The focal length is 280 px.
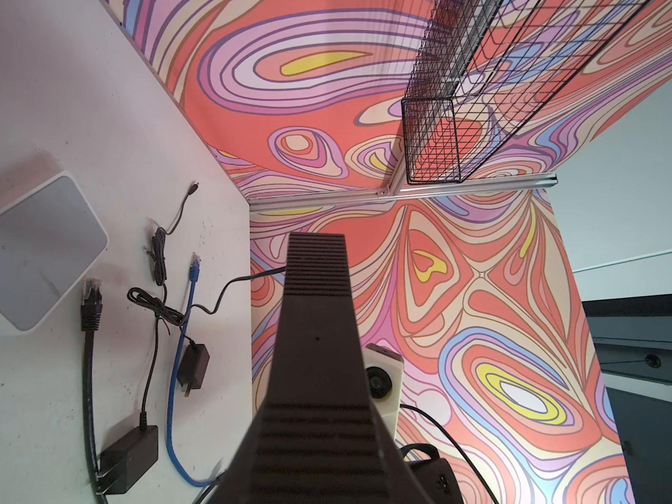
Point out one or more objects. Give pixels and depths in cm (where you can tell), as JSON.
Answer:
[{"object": "white box", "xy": [25, 253], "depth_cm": 17.4}, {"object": "blue cable", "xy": [170, 407]}]

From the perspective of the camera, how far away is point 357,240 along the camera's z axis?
0.886 metres

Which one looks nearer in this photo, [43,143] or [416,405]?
[43,143]

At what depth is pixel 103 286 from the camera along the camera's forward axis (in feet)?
0.868

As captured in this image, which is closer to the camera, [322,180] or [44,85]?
[44,85]

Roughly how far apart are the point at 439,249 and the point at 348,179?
13.30 inches

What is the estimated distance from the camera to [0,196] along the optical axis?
0.579 ft

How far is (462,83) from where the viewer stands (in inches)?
21.09

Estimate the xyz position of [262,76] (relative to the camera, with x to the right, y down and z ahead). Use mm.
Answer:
(-124, -275, 460)

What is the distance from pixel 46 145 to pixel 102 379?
20.2 centimetres

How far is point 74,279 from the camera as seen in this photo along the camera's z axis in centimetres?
20.9

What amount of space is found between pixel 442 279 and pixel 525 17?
1.921 ft

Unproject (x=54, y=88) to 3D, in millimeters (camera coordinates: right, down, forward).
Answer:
(-243, -132, 224)

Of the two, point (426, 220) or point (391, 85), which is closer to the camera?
point (391, 85)

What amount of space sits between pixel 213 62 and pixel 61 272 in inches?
14.40

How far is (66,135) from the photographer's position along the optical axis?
9.15 inches

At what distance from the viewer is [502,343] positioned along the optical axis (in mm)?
822

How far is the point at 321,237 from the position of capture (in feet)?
0.378
